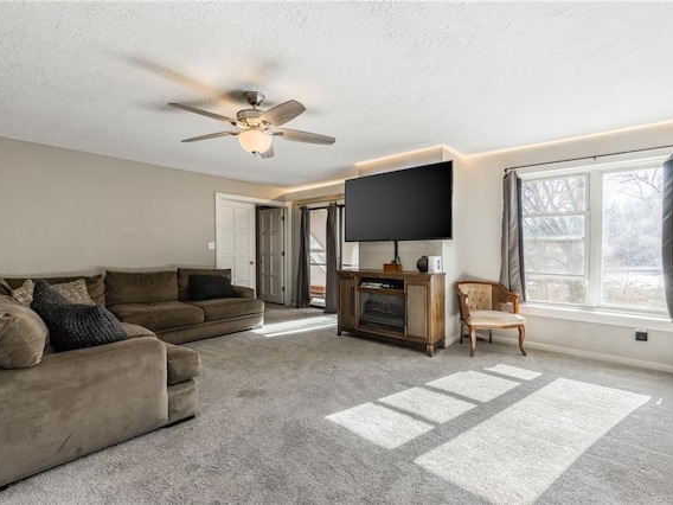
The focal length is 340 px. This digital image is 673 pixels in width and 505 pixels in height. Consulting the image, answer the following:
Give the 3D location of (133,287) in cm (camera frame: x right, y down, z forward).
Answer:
(-262, 45, 433)

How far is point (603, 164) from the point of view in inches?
141

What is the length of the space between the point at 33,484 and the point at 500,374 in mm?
3417

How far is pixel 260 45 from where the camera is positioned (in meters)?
2.03

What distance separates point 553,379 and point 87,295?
4900 millimetres

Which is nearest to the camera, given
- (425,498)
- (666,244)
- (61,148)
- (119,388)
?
(425,498)

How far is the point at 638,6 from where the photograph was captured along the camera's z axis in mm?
1716

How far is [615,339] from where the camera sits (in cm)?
352

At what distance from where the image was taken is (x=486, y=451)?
1980 mm

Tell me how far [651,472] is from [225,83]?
3.55 meters

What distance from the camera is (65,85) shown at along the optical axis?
253 centimetres

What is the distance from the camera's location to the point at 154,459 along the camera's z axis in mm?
1890

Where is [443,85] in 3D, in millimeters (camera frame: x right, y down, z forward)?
(805, -1251, 2537)

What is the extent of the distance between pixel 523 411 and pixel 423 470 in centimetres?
110

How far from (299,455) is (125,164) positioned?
450 centimetres

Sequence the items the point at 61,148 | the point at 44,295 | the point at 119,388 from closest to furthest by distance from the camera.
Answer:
the point at 119,388 < the point at 44,295 < the point at 61,148

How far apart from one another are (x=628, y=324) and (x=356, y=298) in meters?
2.89

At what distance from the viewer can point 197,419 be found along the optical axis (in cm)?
234

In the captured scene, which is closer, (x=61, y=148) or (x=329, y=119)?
(x=329, y=119)

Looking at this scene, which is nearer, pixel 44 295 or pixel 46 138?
pixel 44 295

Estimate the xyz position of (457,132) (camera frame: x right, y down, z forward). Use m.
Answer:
(1.28, -1.27, 3.55)

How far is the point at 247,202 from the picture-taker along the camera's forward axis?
20.7ft

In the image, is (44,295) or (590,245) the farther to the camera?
(590,245)
